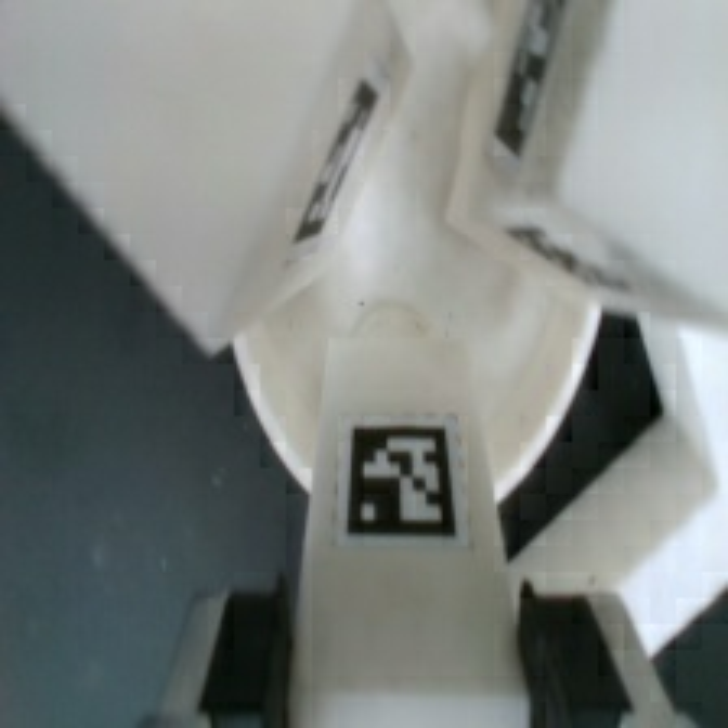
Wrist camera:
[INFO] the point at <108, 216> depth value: 7 centimeters
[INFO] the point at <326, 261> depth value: 15 centimeters
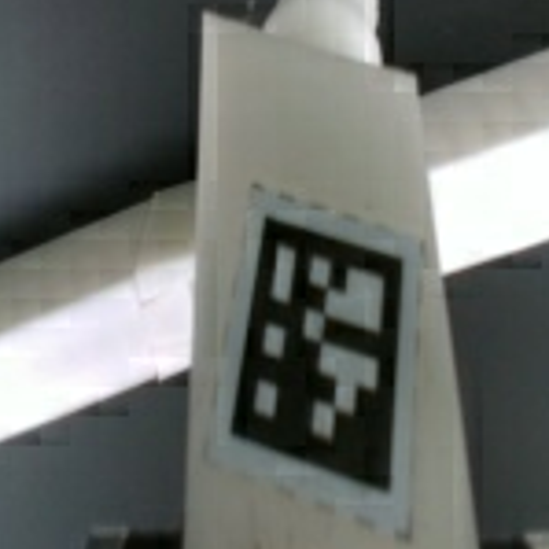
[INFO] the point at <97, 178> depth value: 19 centimeters
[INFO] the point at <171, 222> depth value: 18 centimeters
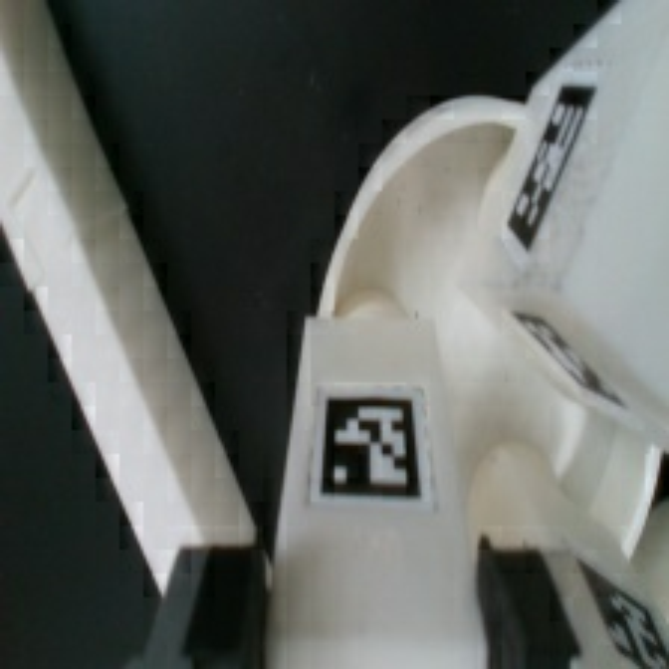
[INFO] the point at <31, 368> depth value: 20 centimeters
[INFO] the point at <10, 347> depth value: 20 centimeters
